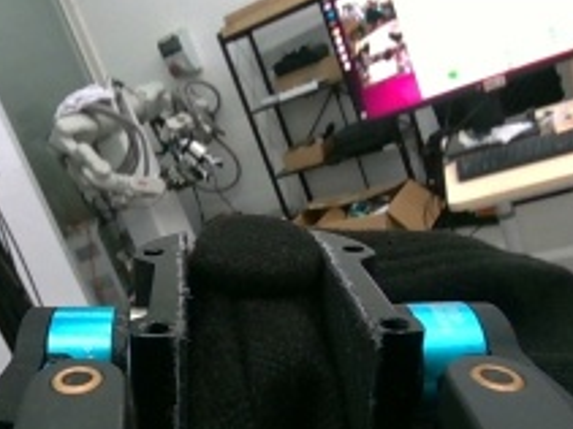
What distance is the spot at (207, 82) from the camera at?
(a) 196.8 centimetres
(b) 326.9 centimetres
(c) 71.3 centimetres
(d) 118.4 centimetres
(b)
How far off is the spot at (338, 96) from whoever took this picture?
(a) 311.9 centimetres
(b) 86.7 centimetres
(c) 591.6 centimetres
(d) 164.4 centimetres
(a)
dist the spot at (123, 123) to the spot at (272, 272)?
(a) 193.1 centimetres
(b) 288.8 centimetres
(b)
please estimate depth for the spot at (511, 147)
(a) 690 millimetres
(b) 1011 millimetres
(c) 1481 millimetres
(c)
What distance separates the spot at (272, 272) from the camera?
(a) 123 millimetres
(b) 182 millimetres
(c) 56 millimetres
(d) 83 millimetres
(a)
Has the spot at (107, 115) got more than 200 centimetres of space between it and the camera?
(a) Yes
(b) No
(a)
